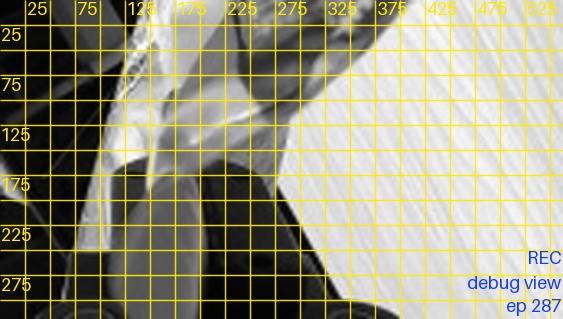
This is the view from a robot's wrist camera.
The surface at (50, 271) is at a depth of 1770 mm.
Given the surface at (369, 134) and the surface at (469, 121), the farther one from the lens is the surface at (369, 134).
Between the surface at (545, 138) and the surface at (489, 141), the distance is 33 mm.
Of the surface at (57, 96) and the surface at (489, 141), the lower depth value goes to the surface at (489, 141).
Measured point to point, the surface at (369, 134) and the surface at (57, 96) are 1466 mm apart.
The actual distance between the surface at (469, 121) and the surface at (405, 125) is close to 52 mm.
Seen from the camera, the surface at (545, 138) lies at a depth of 358 mm.
